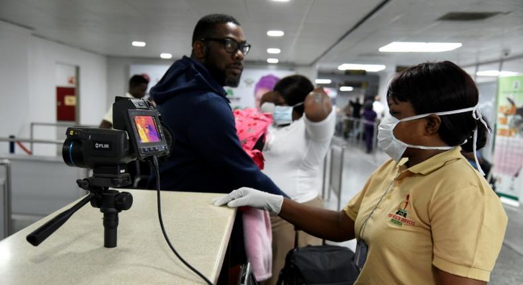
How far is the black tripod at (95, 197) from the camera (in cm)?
83.2
